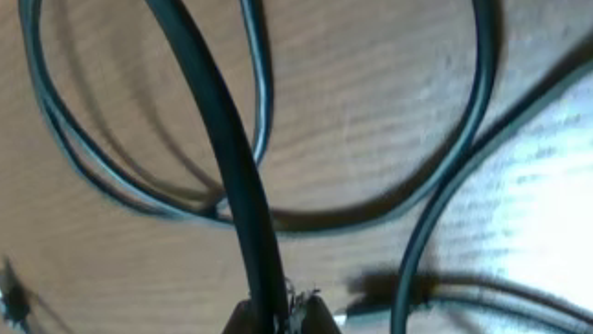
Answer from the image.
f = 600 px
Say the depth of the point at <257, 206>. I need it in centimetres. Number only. 9.3
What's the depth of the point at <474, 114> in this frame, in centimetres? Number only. 14.9
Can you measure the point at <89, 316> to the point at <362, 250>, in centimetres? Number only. 17.4
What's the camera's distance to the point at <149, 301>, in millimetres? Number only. 264
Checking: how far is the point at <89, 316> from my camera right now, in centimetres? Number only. 29.9
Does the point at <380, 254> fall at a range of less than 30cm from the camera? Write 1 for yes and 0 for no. 1
